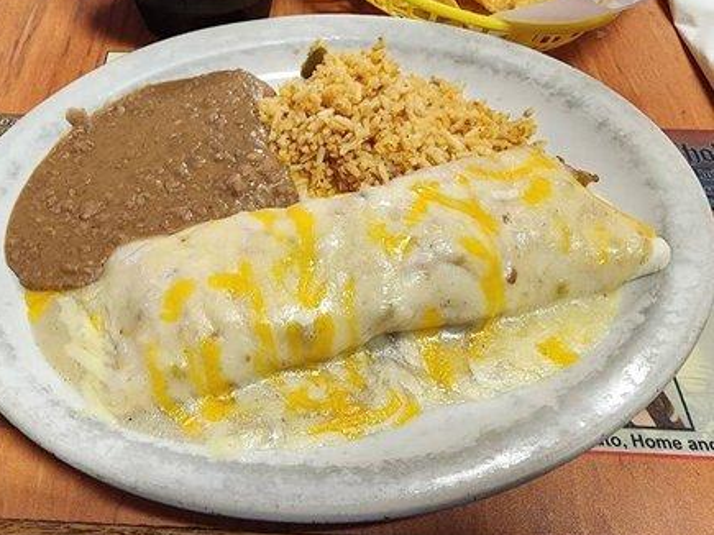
Query: Okay, and how long is the burrito near (347, 274) in inches?
Result: About 9.0 in
Query: Let me know the depth of the refried beans near (143, 176). Use inches.
Result: About 20.9 in
